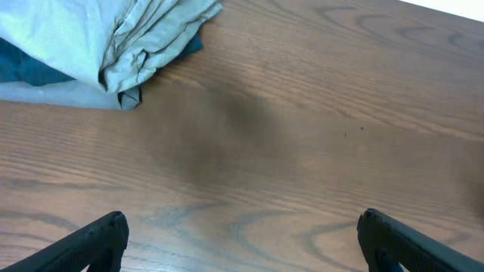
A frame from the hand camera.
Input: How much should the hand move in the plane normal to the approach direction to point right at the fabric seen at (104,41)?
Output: 16.6 cm to the left; 4.6 cm up
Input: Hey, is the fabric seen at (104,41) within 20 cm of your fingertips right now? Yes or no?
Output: no
